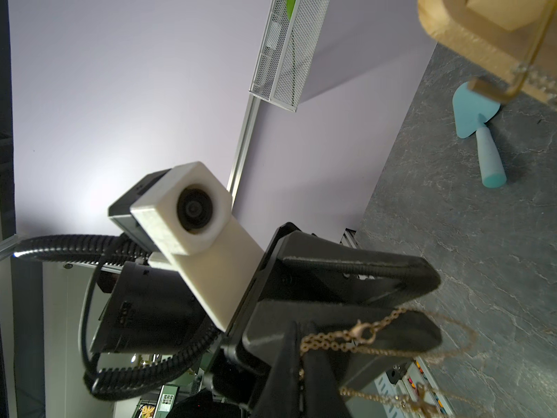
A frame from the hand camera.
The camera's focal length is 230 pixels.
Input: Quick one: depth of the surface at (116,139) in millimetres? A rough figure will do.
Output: 637 mm
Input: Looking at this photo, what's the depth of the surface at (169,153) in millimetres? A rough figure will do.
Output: 651 mm
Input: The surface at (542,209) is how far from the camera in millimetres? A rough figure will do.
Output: 246 mm
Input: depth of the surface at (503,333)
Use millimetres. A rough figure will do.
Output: 260 mm
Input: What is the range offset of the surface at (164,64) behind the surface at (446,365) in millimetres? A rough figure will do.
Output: 256 mm
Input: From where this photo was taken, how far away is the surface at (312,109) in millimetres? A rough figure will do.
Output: 615 mm
